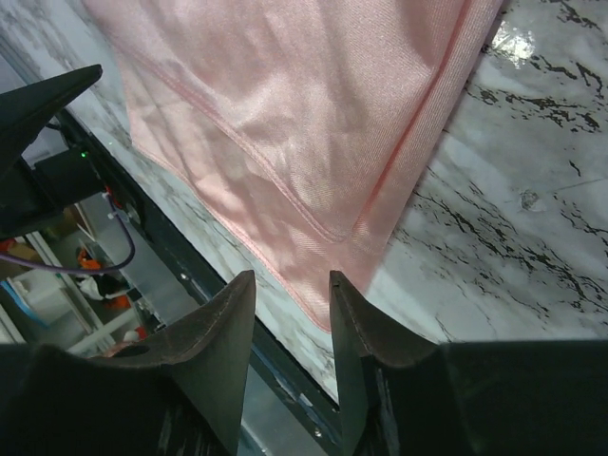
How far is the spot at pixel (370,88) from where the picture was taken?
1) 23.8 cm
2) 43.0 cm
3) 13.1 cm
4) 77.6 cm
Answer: 3
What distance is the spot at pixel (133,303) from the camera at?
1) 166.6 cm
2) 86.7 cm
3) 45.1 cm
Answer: 2
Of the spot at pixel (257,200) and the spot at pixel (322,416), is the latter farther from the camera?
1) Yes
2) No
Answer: 1
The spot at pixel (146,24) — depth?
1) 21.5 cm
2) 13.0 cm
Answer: 1
